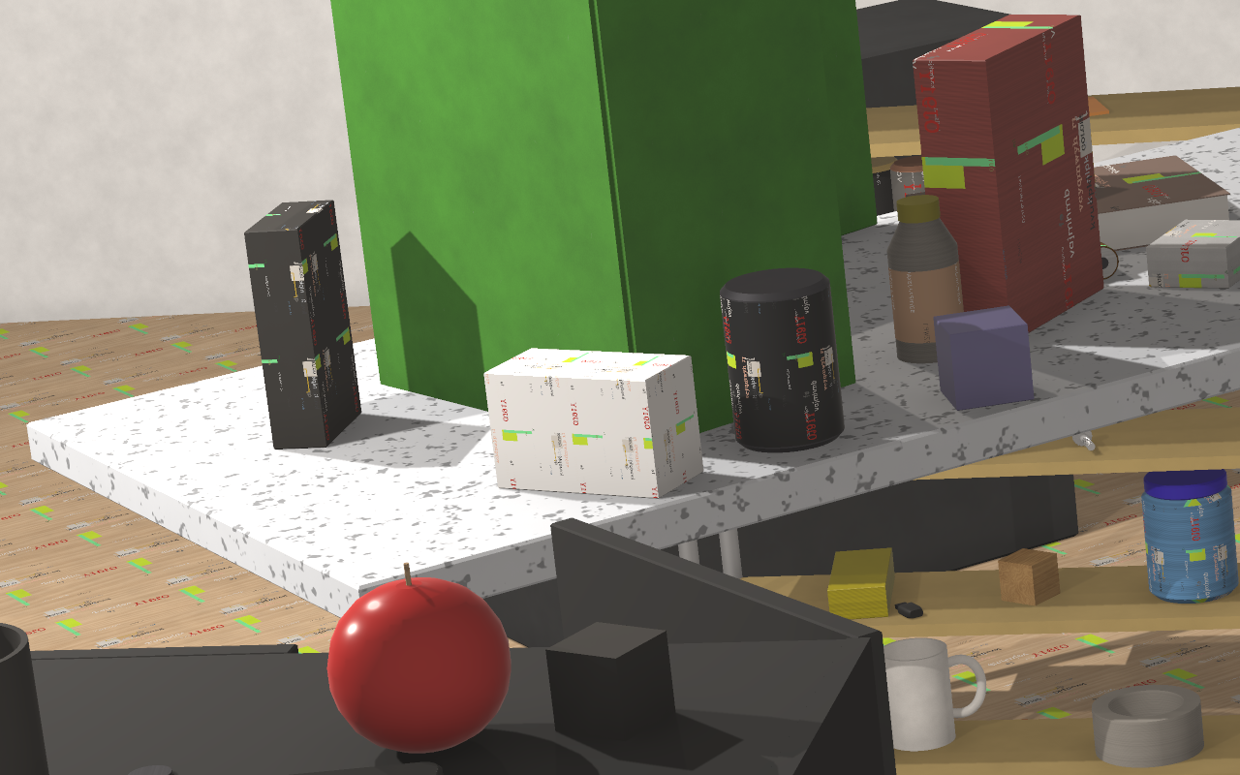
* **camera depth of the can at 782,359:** 2.95 m.
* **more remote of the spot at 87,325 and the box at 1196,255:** The spot at 87,325.
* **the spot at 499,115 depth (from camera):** 3.05 m.
